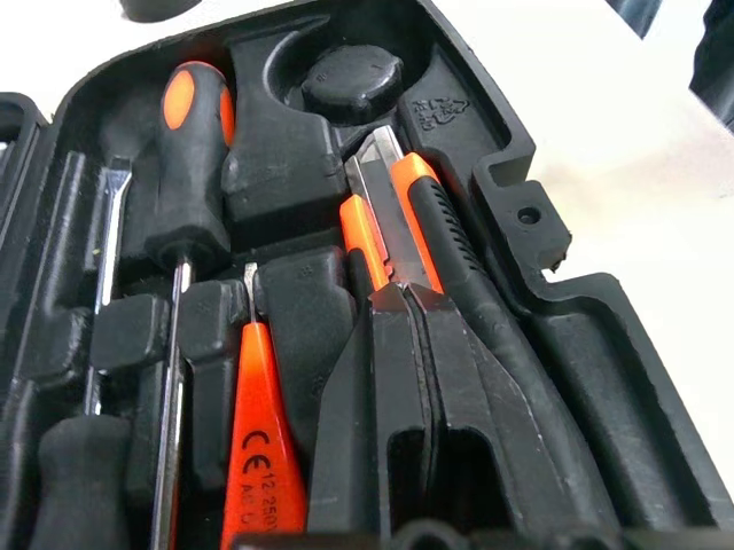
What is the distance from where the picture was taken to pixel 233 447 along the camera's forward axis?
0.293 ft

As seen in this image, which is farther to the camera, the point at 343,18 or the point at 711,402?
the point at 343,18

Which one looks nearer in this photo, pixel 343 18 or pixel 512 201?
pixel 512 201

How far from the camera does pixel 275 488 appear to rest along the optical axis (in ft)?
0.27

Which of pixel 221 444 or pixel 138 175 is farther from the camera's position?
pixel 138 175

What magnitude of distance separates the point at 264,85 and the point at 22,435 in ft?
0.39

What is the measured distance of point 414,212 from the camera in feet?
0.37

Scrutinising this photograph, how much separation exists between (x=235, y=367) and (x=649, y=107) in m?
0.15

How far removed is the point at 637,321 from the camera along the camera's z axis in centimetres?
8.6

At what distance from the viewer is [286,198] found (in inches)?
4.93

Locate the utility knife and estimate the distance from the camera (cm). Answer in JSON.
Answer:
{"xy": [427, 219], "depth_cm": 11.1}

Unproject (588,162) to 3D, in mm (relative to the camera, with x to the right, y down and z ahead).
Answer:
(68, -35, 138)

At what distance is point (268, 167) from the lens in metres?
0.13

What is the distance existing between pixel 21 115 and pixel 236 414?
0.487ft

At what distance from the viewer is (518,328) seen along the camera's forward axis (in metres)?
0.10

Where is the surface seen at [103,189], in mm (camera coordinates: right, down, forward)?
(-87, -29, 149)

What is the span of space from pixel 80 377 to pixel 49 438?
16 millimetres

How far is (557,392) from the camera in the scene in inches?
3.41
